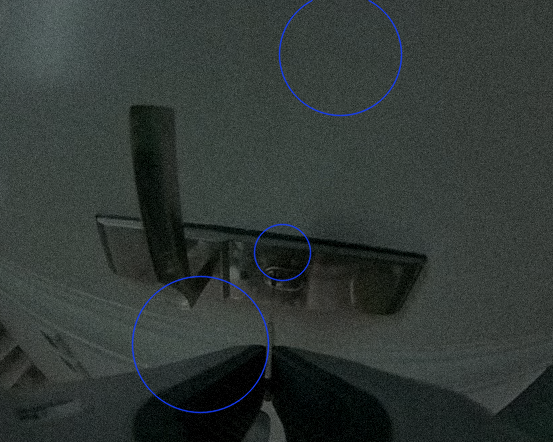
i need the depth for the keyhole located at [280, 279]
168 millimetres

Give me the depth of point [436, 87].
112 millimetres

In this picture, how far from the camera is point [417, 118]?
122 millimetres

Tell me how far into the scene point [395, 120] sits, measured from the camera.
125 millimetres

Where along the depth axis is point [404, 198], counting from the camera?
143 millimetres

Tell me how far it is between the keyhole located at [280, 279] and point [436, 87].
190 millimetres

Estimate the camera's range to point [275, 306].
191 millimetres

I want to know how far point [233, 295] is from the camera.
178 millimetres

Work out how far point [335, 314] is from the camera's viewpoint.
189 millimetres

